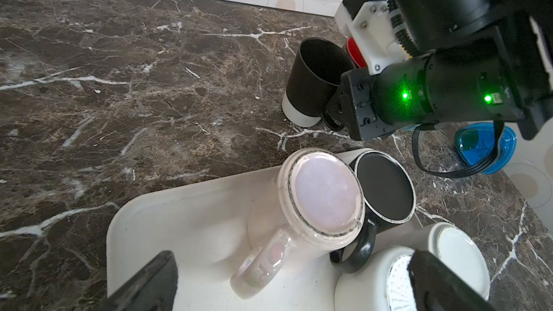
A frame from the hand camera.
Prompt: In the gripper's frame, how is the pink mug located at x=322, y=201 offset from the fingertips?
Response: Right 0.024m, down 0.050m, forward 0.091m.

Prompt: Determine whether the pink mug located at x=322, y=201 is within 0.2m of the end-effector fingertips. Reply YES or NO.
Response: YES.

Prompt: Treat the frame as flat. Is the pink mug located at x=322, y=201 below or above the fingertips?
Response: Above.

